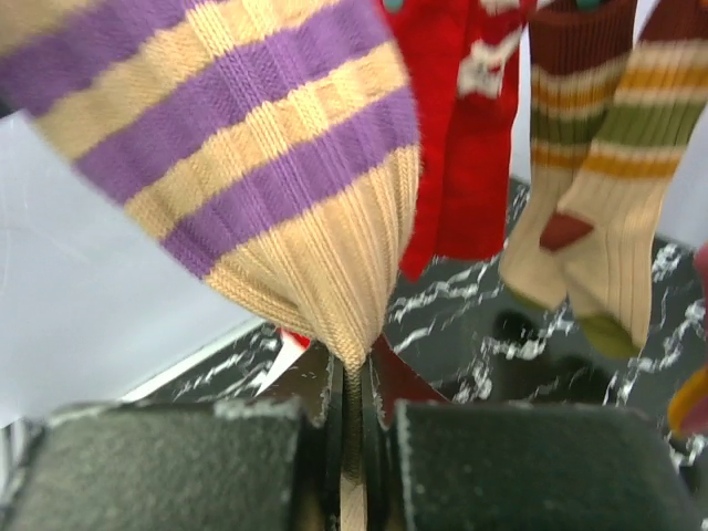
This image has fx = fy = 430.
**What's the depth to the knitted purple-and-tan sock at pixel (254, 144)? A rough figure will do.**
Approximately 9 cm.

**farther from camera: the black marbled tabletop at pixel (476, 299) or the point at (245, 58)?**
The black marbled tabletop at pixel (476, 299) sits farther back.

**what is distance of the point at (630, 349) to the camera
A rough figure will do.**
The point at (630, 349) sits about 41 cm away.

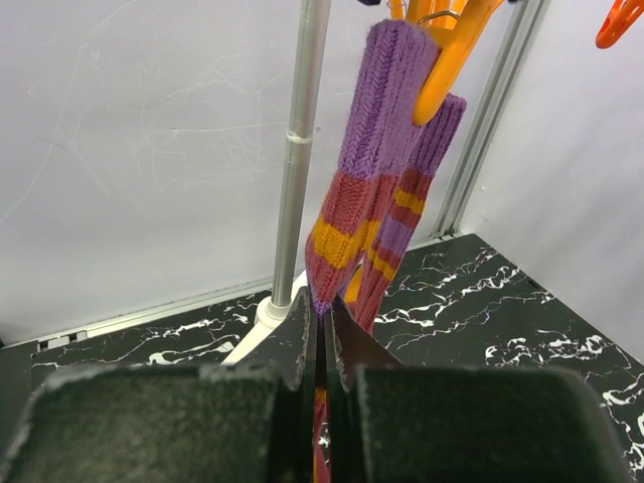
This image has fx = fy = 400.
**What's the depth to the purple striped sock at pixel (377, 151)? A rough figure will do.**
Approximately 10 cm.

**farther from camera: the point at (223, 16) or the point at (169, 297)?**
The point at (169, 297) sits farther back.

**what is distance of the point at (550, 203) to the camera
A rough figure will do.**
The point at (550, 203) sits about 61 cm away.

